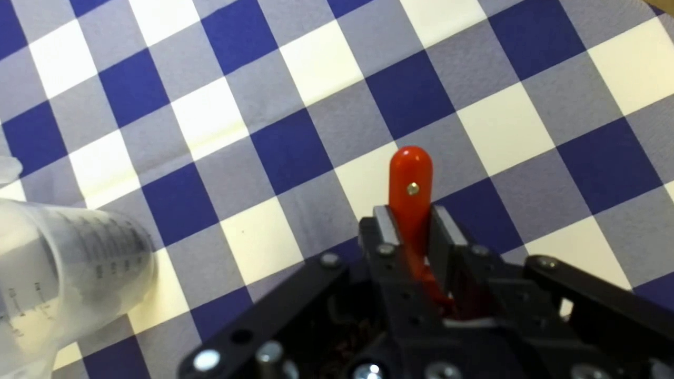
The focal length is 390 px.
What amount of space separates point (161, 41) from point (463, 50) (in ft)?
0.655

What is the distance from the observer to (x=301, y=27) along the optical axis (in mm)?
250

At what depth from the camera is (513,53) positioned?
9.17 inches

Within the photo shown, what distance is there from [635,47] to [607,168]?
72mm

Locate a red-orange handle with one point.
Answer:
(411, 176)

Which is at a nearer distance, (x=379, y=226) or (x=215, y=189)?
(x=379, y=226)

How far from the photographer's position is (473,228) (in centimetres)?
23.2

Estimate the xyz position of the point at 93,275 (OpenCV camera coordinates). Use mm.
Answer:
(-119, 42, 190)

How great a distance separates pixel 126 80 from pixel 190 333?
0.580 ft

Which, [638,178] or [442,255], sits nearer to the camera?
[442,255]

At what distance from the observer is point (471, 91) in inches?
9.26

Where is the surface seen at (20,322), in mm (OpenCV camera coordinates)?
(-178, 75, 218)

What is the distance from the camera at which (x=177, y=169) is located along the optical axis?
0.258 metres

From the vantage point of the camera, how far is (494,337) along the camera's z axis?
0.093 metres

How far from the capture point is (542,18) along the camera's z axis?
0.231 meters

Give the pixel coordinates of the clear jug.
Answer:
(100,263)

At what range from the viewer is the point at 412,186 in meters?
0.167

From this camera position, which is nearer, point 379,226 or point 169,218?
point 379,226
